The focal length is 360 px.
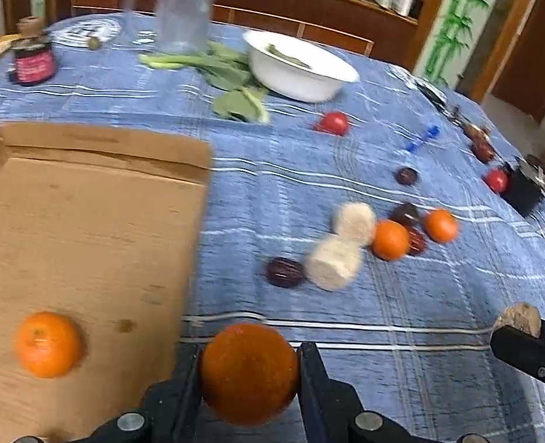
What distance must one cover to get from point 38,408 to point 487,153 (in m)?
0.591

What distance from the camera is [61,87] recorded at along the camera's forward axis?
0.362 metres

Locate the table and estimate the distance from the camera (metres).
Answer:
[426,350], 0.229 metres

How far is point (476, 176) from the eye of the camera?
16.75 inches

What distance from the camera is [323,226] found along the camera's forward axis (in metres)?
0.286

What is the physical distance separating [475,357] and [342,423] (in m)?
0.221

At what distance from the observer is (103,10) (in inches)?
36.52

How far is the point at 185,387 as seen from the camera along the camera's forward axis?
8.5 cm

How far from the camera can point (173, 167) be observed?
279mm

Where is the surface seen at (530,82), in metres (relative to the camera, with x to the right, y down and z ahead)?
(3.372, -1.899, 3.518)

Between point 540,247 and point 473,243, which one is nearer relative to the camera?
point 473,243

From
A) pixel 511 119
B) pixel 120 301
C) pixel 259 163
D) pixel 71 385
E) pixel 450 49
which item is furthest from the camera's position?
pixel 511 119

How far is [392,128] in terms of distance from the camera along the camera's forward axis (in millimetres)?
449

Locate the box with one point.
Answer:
(88,146)

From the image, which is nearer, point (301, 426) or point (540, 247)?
point (301, 426)

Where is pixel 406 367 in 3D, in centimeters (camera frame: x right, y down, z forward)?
(9.3, 9.6, 21.6)

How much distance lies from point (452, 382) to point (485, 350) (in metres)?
0.053

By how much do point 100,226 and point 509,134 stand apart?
151.31 inches

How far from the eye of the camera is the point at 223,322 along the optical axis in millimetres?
209
